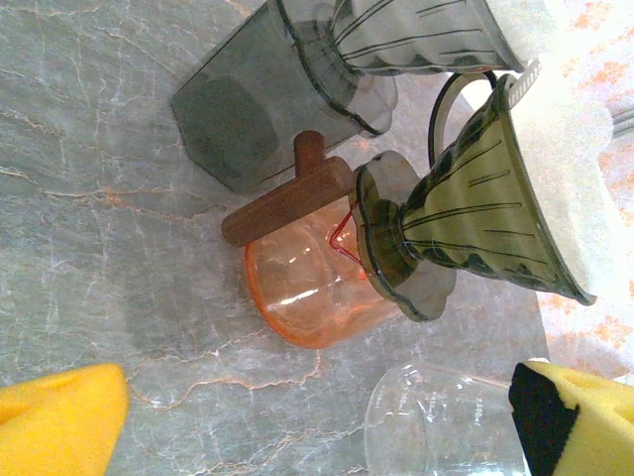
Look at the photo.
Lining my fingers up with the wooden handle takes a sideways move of 0.6 inches left.
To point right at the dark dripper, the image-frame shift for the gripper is up.
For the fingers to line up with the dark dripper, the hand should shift 2.5 inches right.
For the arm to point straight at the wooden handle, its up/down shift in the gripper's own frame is 0.1 inches up.
